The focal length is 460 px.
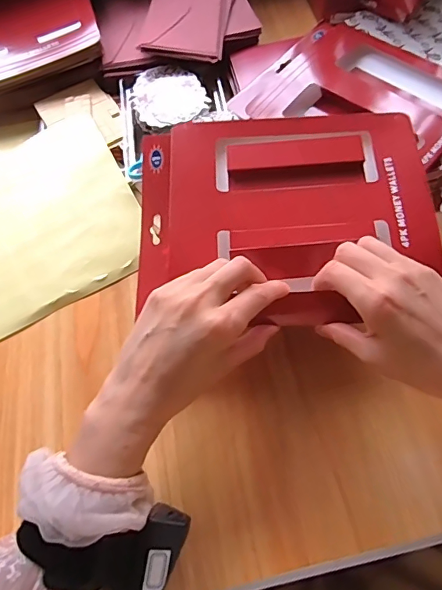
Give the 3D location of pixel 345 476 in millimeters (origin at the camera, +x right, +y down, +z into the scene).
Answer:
(98, 138, 374)

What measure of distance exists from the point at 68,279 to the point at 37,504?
225mm

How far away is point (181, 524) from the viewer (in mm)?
335

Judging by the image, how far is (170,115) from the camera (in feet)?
1.68

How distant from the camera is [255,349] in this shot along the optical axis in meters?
0.36

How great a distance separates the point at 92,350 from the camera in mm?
444

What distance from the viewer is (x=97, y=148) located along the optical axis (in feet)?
1.69

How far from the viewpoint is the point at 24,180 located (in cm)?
51.7

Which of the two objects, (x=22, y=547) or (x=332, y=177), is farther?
(x=332, y=177)

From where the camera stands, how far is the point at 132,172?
1.581 ft

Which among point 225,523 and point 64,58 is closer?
point 225,523

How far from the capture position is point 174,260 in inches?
15.19

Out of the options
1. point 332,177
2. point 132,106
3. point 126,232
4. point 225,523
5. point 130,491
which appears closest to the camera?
point 130,491

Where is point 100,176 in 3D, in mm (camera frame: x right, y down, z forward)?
(-132, -134, 503)

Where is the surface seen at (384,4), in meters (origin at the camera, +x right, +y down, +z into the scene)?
(0.210, -0.375, 0.547)

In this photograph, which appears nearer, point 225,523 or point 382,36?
point 225,523

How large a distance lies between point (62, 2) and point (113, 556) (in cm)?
63.0

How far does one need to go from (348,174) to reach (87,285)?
0.903 ft

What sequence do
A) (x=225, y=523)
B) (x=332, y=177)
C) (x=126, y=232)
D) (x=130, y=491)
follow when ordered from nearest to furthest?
(x=130, y=491) < (x=225, y=523) < (x=332, y=177) < (x=126, y=232)

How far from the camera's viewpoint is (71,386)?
43.0 centimetres

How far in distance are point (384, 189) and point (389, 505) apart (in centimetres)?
25.4

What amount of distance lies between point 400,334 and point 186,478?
203mm

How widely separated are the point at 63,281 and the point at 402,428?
34.1 cm
